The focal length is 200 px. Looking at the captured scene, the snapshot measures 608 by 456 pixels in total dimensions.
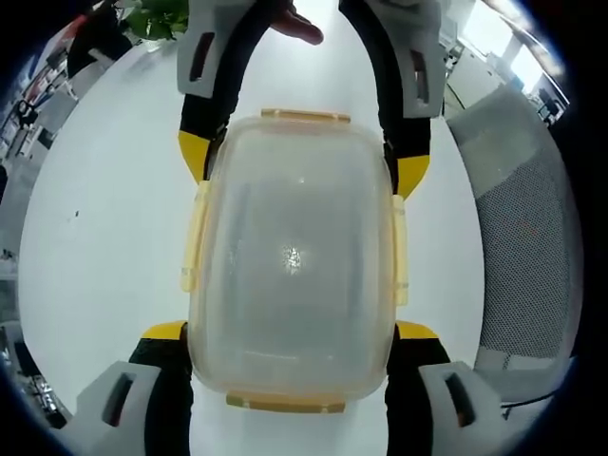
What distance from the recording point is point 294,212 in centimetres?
16.8

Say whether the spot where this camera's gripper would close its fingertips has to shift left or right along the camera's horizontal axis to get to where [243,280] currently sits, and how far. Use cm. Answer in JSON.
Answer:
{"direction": "left", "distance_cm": 4.0}

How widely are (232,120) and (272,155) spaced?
9.9 centimetres

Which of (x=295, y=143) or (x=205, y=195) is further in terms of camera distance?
(x=295, y=143)

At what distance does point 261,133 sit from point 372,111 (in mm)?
160

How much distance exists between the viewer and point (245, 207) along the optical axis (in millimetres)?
163

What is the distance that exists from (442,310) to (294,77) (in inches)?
14.13

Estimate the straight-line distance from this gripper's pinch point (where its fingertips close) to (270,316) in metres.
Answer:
0.034

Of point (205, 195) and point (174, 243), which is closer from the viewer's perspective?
point (205, 195)

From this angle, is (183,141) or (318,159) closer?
(183,141)

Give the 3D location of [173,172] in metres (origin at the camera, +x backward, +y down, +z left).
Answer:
(-0.192, -0.066, 0.143)

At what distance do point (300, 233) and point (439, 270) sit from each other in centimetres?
14.9

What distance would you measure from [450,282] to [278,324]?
0.180 m

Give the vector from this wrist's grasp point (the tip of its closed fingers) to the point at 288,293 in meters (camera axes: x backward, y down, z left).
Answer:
(-0.029, -0.002, 0.005)

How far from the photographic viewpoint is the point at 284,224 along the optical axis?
6.52 inches

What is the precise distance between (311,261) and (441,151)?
23.7cm

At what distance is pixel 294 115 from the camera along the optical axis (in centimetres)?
16.2

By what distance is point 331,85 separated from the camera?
0.776ft

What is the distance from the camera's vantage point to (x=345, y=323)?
5.75 inches

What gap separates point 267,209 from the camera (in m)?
0.166

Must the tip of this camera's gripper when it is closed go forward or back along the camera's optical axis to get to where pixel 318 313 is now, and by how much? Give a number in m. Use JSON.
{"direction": "forward", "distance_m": 0.026}

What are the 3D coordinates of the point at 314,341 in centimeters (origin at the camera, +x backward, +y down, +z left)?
(-14.3, 8.8, -1.3)

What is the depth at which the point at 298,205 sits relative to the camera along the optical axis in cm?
17.0

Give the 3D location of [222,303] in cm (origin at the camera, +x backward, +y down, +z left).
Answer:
(-14.1, 5.6, 5.8)

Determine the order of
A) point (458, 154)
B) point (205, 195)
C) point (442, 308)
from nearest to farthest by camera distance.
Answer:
point (205, 195)
point (442, 308)
point (458, 154)

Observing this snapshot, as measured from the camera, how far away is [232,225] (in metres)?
0.158

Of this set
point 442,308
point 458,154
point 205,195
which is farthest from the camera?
point 458,154
